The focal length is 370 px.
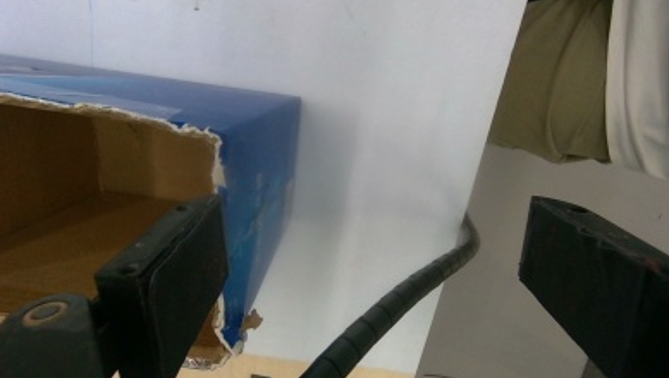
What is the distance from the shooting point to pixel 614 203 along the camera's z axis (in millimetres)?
927

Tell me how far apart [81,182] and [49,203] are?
3.4 centimetres

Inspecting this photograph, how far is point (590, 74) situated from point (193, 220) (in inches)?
15.40

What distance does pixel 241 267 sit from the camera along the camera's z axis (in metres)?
0.16

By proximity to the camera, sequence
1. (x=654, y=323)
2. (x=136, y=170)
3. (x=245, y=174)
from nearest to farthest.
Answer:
(x=654, y=323), (x=245, y=174), (x=136, y=170)

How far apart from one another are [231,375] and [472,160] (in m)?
0.31

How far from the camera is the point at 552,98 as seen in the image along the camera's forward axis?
1.175 ft

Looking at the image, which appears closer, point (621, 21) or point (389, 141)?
point (389, 141)

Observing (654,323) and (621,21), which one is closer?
(654,323)

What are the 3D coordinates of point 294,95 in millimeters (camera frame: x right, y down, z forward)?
(-29, -69, 274)

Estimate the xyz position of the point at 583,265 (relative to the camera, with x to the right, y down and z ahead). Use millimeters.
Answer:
(52, 16, 77)

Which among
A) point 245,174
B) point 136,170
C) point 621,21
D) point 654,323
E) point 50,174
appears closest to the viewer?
point 654,323

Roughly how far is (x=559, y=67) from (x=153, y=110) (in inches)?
14.49

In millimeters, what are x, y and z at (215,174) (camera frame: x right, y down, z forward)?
(-39, -5, 124)

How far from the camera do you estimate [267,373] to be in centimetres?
37.1

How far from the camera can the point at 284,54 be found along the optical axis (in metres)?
0.27

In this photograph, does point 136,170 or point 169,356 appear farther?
point 136,170

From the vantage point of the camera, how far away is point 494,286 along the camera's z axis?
3.325 feet

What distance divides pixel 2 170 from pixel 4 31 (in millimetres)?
135

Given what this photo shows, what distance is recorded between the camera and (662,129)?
0.32 meters

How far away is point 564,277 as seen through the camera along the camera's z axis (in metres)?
0.08

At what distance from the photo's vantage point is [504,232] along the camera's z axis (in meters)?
0.96
